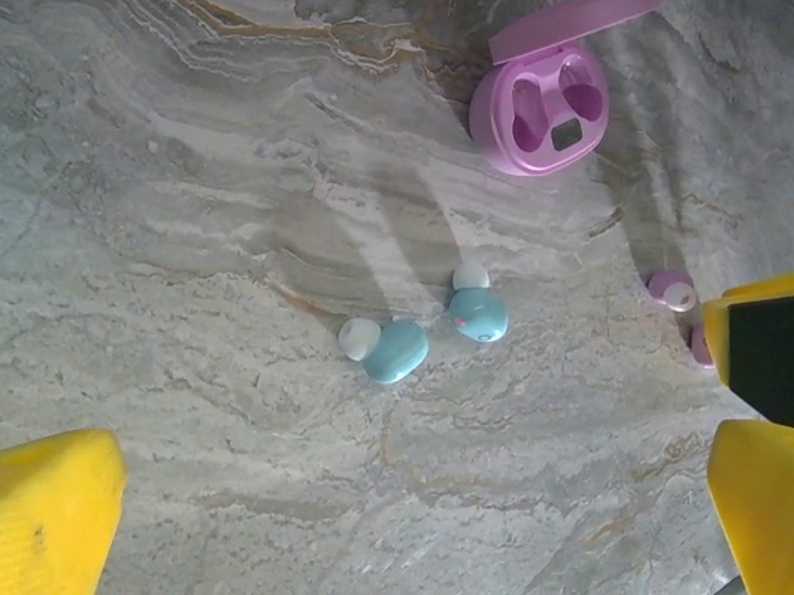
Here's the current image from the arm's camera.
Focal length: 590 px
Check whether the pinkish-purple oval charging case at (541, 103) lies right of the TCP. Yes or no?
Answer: yes
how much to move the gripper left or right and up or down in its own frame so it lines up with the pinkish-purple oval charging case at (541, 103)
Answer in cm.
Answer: The in-plane displacement from the gripper axis to the pinkish-purple oval charging case at (541, 103) amounts to 4.3 cm right and 2.7 cm up.
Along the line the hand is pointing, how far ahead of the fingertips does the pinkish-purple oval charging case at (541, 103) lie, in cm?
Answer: To be level with the pinkish-purple oval charging case at (541, 103), the gripper must still advance 13.0 cm.
